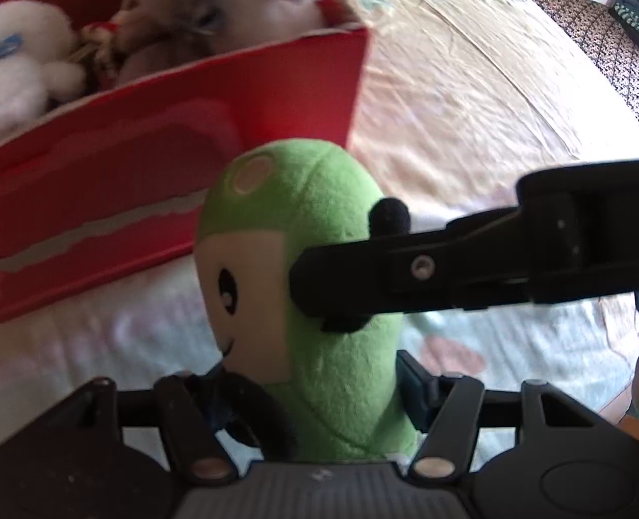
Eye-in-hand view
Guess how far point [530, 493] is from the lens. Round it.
about 5 centimeters
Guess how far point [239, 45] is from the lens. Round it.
about 13 centimeters
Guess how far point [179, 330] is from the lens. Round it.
about 19 centimeters
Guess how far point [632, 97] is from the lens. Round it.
about 53 centimeters
